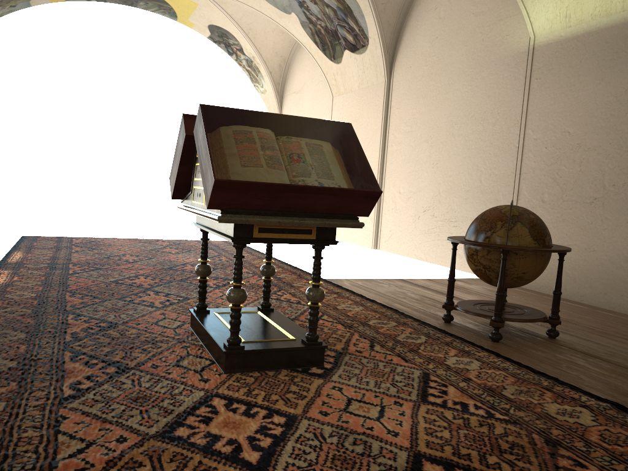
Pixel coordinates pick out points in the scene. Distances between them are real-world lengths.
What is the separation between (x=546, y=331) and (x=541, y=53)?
5276 millimetres

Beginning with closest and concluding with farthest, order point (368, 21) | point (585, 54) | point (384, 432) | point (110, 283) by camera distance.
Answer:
point (384, 432) < point (110, 283) < point (585, 54) < point (368, 21)

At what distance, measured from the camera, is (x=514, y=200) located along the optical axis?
9.42 metres

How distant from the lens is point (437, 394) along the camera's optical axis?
3852mm

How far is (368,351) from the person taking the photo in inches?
188

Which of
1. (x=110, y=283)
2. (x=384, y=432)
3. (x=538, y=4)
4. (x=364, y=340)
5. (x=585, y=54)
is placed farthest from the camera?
(x=538, y=4)

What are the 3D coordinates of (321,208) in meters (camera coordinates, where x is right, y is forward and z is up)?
(0.06, 3.95, 0.28)

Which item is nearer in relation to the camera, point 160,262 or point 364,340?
point 364,340

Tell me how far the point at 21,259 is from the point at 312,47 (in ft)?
34.8

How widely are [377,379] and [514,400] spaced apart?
3.20 ft

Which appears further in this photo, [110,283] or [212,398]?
[110,283]

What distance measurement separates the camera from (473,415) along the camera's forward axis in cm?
352

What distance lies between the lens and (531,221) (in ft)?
18.4

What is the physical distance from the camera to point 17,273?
7.24m

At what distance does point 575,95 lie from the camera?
831 centimetres

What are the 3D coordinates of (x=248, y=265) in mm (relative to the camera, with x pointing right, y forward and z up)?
(-1141, 9409, -327)

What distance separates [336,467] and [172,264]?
671cm

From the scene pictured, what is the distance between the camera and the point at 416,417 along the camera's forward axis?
3420mm

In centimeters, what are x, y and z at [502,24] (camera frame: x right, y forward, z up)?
(344, 991, 405)

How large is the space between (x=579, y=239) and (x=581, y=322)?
1.94 metres

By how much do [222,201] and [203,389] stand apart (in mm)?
1268

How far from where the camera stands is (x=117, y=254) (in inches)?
377

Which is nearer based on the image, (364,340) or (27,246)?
(364,340)
